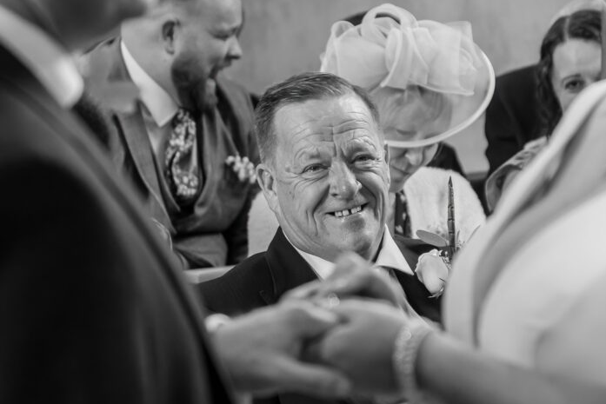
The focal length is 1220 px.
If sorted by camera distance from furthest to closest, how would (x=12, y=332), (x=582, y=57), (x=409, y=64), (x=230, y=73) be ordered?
1. (x=230, y=73)
2. (x=582, y=57)
3. (x=409, y=64)
4. (x=12, y=332)

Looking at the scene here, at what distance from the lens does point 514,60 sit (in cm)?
714

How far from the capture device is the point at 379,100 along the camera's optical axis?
12.1ft

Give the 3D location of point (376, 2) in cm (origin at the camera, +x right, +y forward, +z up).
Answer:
(42, 699, 114)

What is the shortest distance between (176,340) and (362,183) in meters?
1.80

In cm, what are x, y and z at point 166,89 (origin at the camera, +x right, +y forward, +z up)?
(-52, 469, 43)

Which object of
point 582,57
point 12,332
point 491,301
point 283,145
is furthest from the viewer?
point 582,57

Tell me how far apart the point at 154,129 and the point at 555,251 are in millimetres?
3291

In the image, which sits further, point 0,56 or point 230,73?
point 230,73

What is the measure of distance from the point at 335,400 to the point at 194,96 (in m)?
2.47

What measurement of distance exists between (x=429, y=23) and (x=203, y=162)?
1.25 m

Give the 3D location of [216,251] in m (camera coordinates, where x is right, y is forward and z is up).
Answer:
(-0.33, 4.65, -0.19)

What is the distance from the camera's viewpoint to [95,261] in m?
1.13

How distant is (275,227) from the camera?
4.07 meters

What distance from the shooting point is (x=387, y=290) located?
5.59ft

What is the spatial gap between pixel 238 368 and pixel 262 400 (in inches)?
37.4

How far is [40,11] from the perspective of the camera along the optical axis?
1.25 m

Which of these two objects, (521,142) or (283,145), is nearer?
(283,145)

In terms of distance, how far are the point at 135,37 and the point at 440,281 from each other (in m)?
2.25

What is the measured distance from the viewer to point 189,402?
4.01 ft

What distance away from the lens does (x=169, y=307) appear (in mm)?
1223

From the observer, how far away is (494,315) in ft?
5.03
